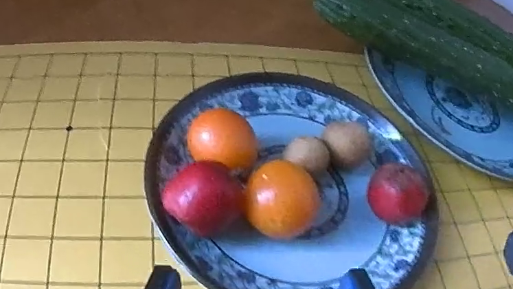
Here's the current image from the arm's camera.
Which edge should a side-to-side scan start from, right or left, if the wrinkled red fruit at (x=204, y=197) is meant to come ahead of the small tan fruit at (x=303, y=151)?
Left.

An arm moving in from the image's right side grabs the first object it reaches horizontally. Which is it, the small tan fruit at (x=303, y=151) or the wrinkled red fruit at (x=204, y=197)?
The small tan fruit.

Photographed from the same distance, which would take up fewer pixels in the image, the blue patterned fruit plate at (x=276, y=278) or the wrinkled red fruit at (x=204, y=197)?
The wrinkled red fruit.

